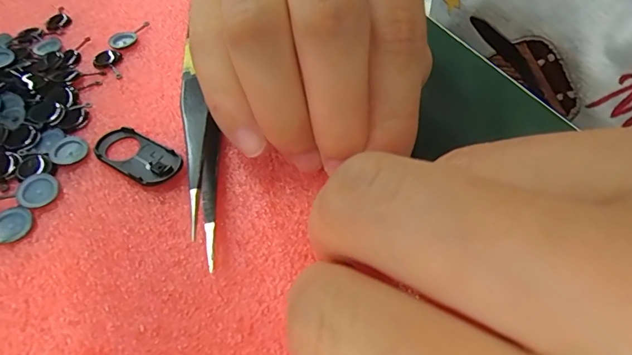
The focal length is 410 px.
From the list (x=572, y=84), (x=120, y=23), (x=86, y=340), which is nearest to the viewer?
(x=86, y=340)

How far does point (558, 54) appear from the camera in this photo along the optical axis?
0.196 m

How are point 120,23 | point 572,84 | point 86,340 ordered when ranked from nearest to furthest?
point 86,340 < point 120,23 < point 572,84

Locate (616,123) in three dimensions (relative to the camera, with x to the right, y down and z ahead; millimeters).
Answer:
(138, -25, 191)

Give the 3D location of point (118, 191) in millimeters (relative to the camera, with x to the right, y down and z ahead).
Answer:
(-57, 4, 119)

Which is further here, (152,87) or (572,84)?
(572,84)

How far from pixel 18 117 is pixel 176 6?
3.11 inches

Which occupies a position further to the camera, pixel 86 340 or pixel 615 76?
pixel 615 76

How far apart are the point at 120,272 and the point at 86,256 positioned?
0.039 ft

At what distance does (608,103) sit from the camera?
0.622ft

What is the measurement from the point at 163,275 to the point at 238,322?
0.076 feet

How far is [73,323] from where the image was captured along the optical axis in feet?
0.312

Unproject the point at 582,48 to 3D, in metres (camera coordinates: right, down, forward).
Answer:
(0.118, -0.057, 0.184)

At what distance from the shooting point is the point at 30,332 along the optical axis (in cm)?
9.5

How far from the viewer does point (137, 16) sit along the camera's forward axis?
17.9cm

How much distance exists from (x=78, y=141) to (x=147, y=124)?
21 mm

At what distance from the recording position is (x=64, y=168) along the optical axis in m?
0.124

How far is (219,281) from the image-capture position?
0.324ft

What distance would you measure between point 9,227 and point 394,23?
114 millimetres

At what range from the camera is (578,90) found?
196 mm

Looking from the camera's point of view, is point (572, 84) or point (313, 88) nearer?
point (313, 88)

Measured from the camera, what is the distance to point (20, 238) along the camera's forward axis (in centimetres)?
11.0
